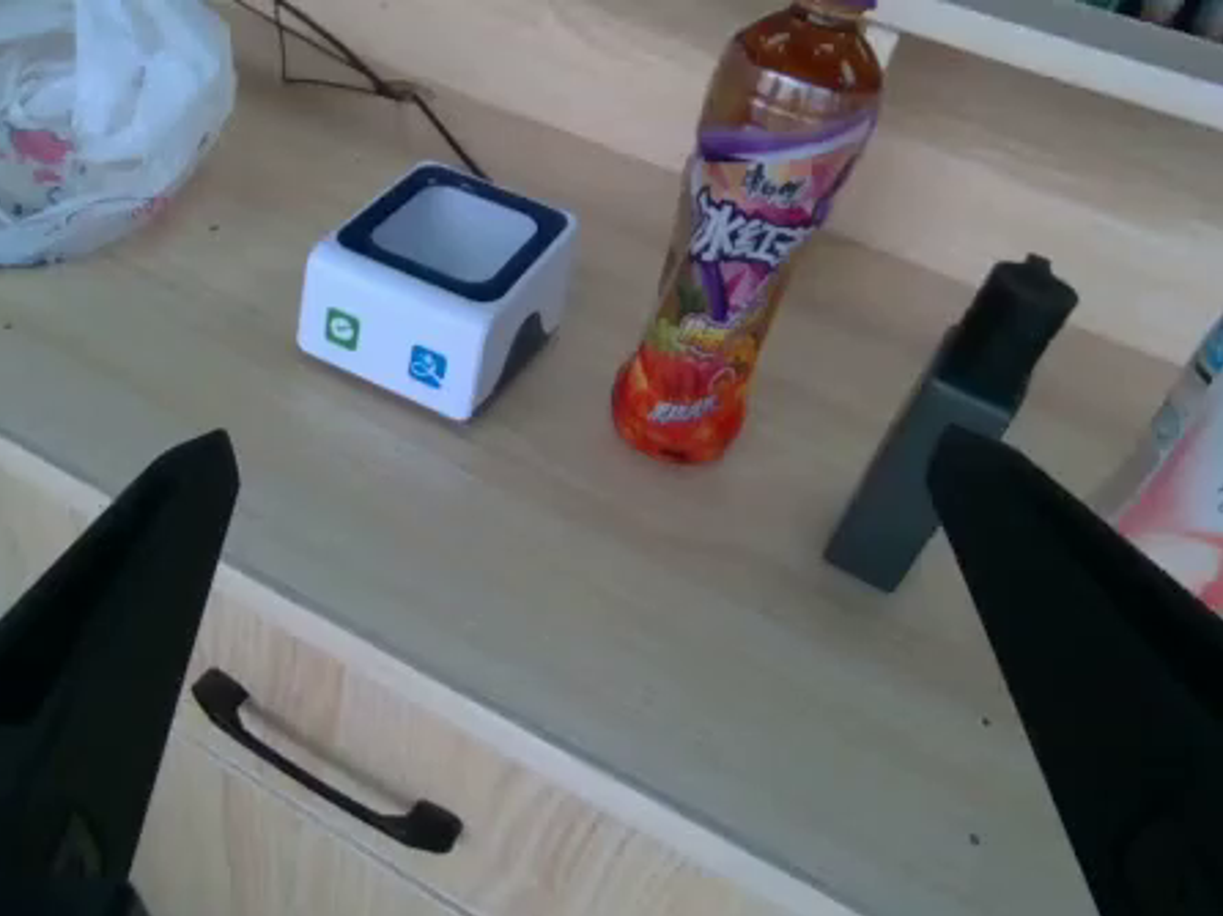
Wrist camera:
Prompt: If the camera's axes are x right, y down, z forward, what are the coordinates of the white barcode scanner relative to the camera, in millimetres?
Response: (-40, -89, 399)

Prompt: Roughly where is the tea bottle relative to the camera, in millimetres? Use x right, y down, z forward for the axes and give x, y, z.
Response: (85, -96, 355)

